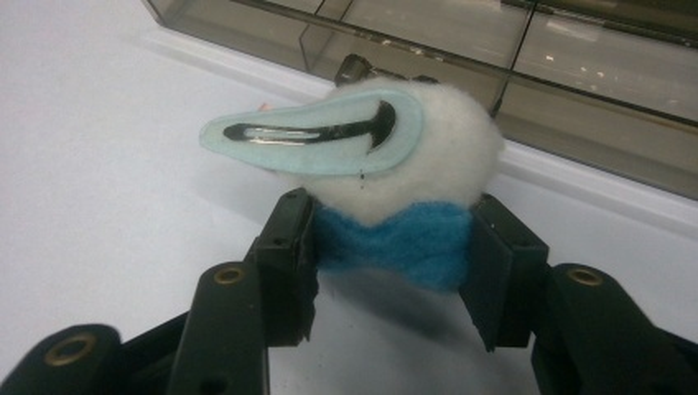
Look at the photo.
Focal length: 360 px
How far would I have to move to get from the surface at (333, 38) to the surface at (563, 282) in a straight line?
9.9 cm.
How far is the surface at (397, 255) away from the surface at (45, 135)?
15.0 cm.
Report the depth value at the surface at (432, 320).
10.5 cm.
